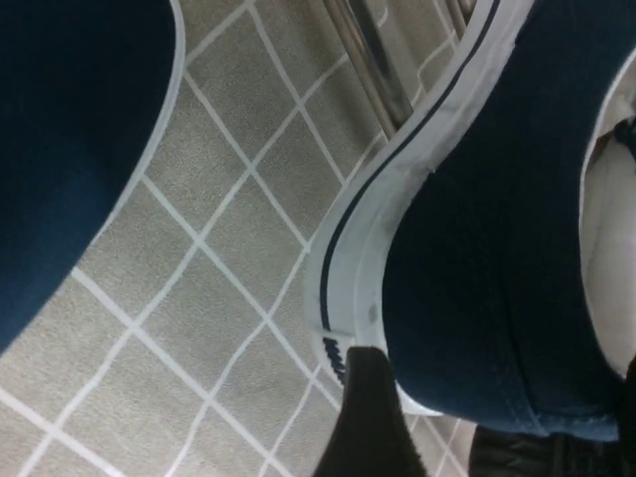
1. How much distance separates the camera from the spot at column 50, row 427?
6.9 inches
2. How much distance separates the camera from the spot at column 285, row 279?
9.8 inches
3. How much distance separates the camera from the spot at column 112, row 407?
7.5 inches
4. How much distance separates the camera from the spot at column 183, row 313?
8.3 inches
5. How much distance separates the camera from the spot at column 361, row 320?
5.5 inches
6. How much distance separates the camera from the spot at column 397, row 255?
5.4 inches
